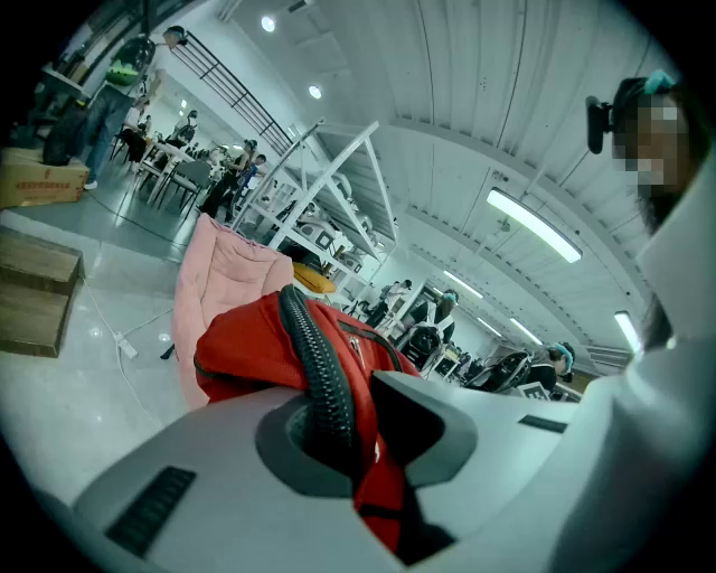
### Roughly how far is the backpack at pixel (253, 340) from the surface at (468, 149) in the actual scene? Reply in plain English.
Roughly 2.18 m in a straight line.

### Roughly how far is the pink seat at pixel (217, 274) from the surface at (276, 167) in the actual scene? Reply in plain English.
Roughly 1.02 m in a straight line.

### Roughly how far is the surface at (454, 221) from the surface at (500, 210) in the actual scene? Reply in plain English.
Roughly 1.02 m in a straight line.

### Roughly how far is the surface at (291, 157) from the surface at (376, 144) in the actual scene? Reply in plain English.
Roughly 1.77 m in a straight line.

